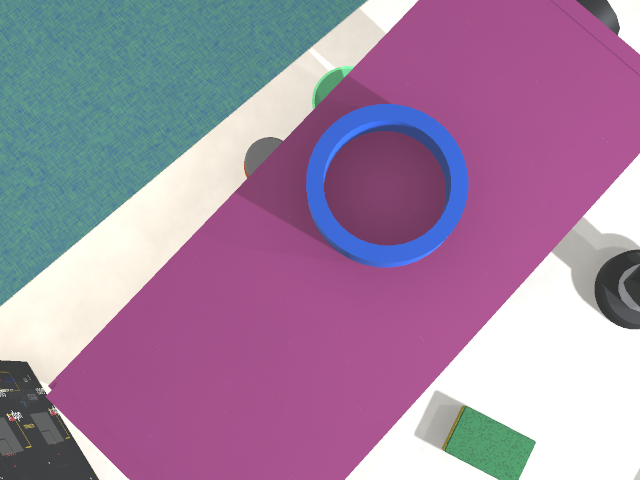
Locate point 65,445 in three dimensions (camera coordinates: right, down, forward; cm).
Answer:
(-29.9, 24.1, 107.3)

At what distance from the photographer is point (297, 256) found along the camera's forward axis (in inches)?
22.10

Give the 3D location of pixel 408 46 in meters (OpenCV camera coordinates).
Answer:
(0.056, -0.123, 0.580)

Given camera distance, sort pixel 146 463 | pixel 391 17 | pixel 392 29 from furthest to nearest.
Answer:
pixel 391 17 → pixel 392 29 → pixel 146 463

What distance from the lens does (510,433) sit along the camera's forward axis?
1.09 metres

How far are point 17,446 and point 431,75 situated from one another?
60.2 cm

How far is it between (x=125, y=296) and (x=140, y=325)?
1.988 feet

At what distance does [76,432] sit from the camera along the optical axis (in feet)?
3.68

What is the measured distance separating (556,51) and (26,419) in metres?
0.71

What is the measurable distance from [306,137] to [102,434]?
219 millimetres

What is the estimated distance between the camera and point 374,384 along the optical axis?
21.63 inches

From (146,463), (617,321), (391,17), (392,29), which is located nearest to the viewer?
(146,463)

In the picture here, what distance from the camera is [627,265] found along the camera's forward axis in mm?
1111

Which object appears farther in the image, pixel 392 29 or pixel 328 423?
pixel 392 29

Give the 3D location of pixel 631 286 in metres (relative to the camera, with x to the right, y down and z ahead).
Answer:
(0.341, 0.051, 1.002)

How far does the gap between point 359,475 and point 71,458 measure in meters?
0.34

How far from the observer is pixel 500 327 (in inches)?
44.73

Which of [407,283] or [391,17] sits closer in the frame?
[407,283]

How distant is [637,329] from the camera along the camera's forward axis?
1.13 metres

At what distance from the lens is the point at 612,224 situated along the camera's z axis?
3.785ft

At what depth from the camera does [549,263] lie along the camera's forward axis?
1.15 meters

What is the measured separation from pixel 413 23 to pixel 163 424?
11.57 inches
